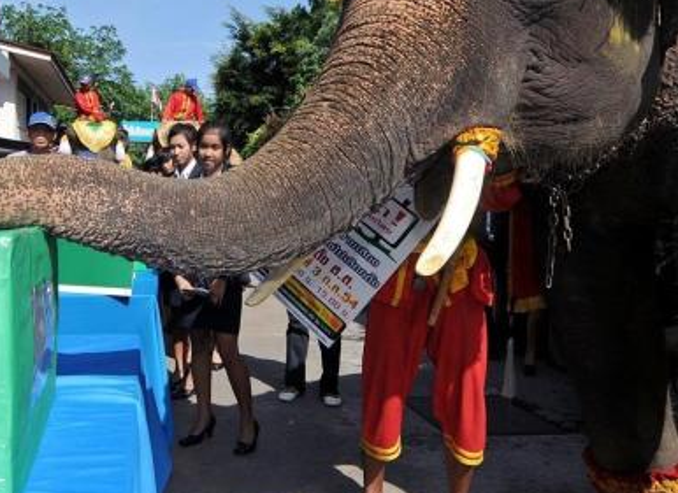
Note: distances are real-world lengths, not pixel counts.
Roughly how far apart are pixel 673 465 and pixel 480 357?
767 millimetres

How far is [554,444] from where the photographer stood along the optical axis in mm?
4799

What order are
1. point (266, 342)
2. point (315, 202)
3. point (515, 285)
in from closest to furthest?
point (315, 202), point (515, 285), point (266, 342)

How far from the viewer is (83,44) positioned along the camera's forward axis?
4474cm

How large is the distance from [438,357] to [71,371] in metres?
1.43

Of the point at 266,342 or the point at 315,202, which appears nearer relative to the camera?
the point at 315,202

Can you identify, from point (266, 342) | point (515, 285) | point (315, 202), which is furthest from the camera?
point (266, 342)

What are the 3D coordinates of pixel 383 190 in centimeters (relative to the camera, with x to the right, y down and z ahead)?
(9, -14, 189)

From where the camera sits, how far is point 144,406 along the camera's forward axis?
2.60 metres

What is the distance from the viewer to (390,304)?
3133 millimetres

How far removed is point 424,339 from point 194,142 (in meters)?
2.65

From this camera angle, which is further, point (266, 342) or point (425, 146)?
point (266, 342)

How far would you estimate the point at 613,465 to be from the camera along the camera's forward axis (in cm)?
318

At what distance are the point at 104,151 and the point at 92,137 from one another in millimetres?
406

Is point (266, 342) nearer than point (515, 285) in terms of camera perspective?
No

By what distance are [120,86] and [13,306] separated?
159 feet

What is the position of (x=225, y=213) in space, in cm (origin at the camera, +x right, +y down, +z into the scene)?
(-26, -7, 167)

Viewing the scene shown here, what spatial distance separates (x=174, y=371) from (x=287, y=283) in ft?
11.1

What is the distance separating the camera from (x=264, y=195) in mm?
1741

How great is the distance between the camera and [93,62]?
45.1m

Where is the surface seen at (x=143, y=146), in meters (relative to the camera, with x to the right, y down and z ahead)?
(-6.66, -3.37, 24.93)

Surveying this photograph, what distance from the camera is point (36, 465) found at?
63.3 inches

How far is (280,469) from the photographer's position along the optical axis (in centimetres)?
405
